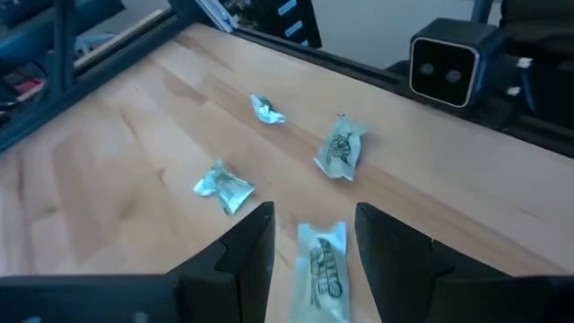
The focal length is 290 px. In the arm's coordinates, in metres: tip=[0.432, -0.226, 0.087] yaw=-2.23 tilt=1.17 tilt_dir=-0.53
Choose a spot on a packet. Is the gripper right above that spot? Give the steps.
Packet: pixel (324, 264)
Where the gripper would land: (346, 283)
Error right in the picture ≈ -0.010 m
Error up in the picture ≈ 0.010 m
Picture right, in the arm's axes = (cos(yaw), sin(yaw)) = (cos(-2.23), sin(-2.23)) = (-0.612, -0.790)
Picture up, in the arm's axes = (-sin(yaw), cos(yaw)) = (0.790, -0.612)
Move = error right × picture right + error up × picture up = -0.010 × (-0.612, -0.790) + 0.010 × (0.790, -0.612) = (0.014, 0.002) m
New position = tip + move = (0.432, -0.226) + (0.014, 0.002) = (0.446, -0.224) m
Length of the move = √(0.014² + 0.002²) = 0.014 m
Lined up (within 0.02 m)? 0.014 < 0.02, so yes
